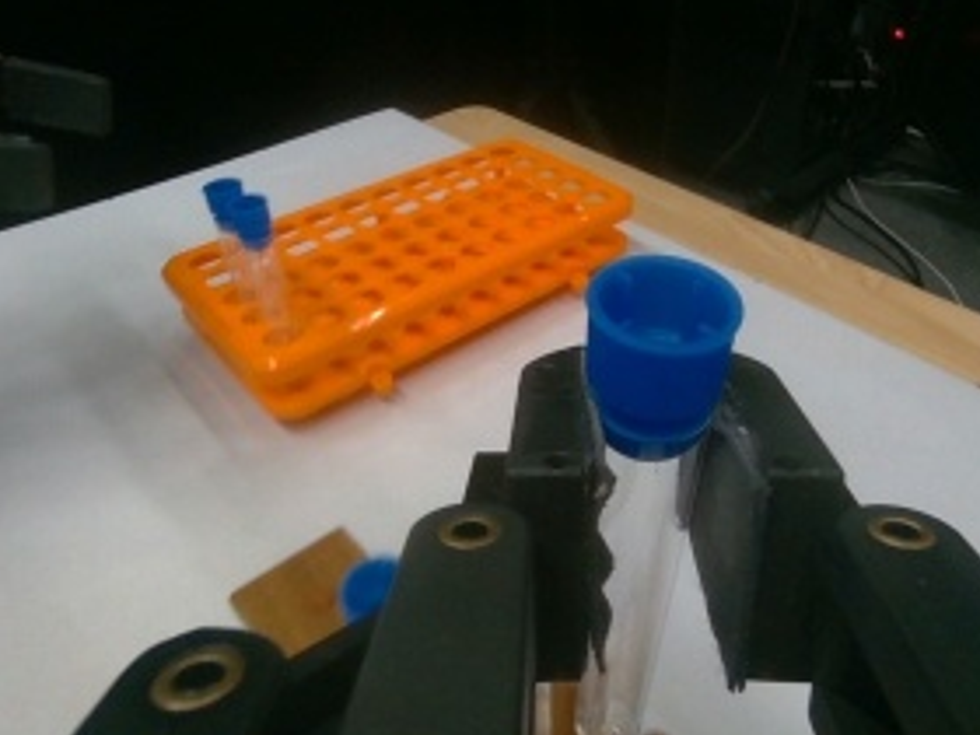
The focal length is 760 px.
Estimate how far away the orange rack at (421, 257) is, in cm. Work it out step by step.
Physical size ≈ 23.7 cm
Edge pixels: (214, 345), (627, 203)
Size in the image = sqrt((627 - 214)^2 + (345 - 203)^2) = 437 px
Depth = focal length * physical size / size in the image = 760 * 23.7 / 437 = 41.2 cm
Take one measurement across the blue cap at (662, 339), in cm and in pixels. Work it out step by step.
Physical size ≈ 2.1 cm
Edge pixels: (656, 458), (667, 258)
Size in the image = sqrt((667 - 656)^2 + (458 - 258)^2) = 200 px
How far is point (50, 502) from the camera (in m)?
0.336
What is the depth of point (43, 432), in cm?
37.0
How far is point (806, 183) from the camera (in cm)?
176.6
